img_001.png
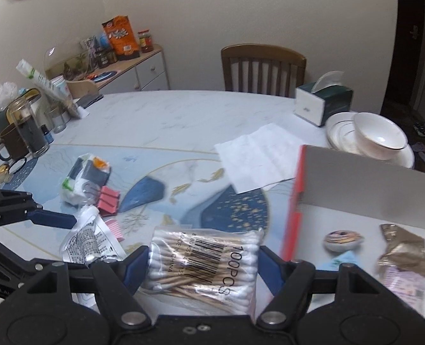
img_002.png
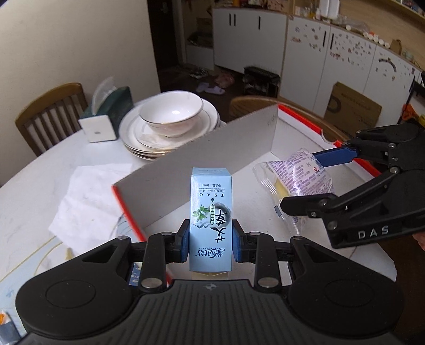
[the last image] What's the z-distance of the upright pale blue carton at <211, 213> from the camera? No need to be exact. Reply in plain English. The upright pale blue carton at <211, 213> sits 126 mm from the camera.
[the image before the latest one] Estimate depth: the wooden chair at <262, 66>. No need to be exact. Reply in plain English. From the lens, the wooden chair at <262, 66> is about 1179 mm away.
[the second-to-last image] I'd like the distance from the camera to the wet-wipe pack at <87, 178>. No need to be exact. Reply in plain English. The wet-wipe pack at <87, 178> appears at a camera distance of 387 mm.
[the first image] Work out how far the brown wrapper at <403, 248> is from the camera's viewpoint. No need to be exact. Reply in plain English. The distance from the camera to the brown wrapper at <403, 248> is 225 mm.
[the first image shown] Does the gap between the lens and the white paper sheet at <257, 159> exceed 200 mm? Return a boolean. True
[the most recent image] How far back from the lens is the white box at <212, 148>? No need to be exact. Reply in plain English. The z-distance from the camera to the white box at <212, 148> is 270 mm.
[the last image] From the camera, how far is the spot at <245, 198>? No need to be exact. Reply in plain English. The estimated depth of the spot at <245, 198> from the camera is 312 mm.
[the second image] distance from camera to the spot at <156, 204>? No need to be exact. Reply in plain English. The distance from the camera to the spot at <156, 204> is 262 mm.
